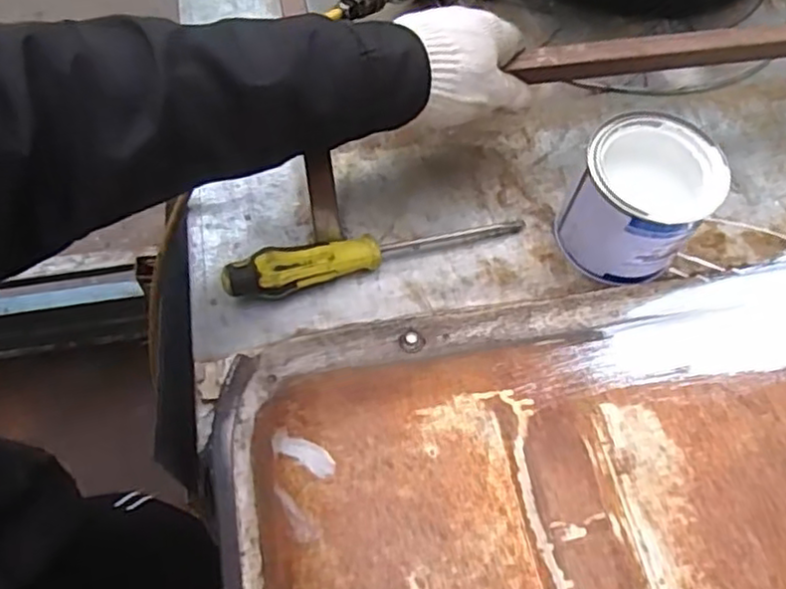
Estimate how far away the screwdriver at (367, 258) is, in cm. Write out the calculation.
Edges: (222, 284), (523, 223)
Physical span across the view ≈ 22.5 cm
Span in the image = √((523 - 222)² + (284 - 223)²) = 307 px
Focal length ≈ 680 px
Depth = focal length × physical span / span in the image = 680 × 22.5 / 307 = 49.8 cm
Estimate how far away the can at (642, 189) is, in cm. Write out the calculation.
Edges: (695, 127), (573, 266)
Physical span across the view ≈ 13.3 cm
Span in the image = √((695 - 573)² + (266 - 127)²) = 185 px
Depth = focal length × physical span / span in the image = 680 × 13.3 / 185 = 48.9 cm
